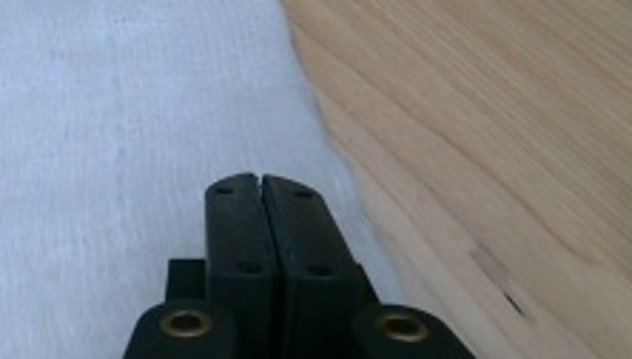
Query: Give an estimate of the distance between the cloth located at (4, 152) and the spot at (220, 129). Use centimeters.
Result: 5.2 centimetres
